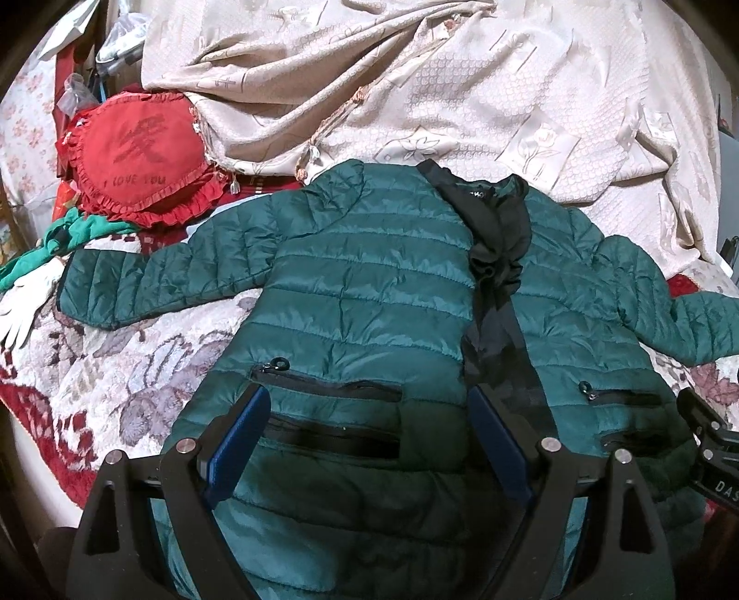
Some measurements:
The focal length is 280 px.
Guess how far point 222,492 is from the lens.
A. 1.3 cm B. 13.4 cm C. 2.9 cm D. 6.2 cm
D. 6.2 cm
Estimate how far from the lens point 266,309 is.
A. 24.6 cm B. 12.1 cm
A. 24.6 cm
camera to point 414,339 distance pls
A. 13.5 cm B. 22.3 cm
B. 22.3 cm
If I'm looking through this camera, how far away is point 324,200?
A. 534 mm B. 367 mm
B. 367 mm
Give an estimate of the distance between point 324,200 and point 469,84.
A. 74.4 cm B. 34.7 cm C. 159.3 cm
B. 34.7 cm
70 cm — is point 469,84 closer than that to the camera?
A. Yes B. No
A. Yes
